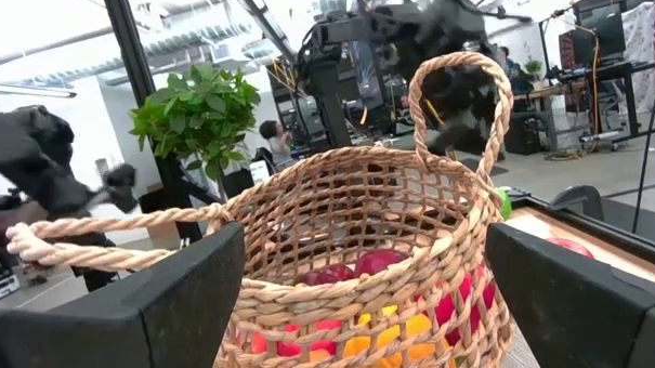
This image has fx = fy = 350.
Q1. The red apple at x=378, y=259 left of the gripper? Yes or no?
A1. no

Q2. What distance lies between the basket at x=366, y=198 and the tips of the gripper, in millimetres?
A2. I estimate 370 mm.

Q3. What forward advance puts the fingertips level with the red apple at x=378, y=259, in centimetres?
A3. Looks like 31 cm.

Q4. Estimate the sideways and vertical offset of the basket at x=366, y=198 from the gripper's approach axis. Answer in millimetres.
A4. The in-plane displacement from the gripper axis to the basket at x=366, y=198 amounts to 25 mm to the right and 141 mm down.

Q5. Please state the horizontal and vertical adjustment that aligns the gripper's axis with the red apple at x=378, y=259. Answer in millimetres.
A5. It's 41 mm to the right and 215 mm down.

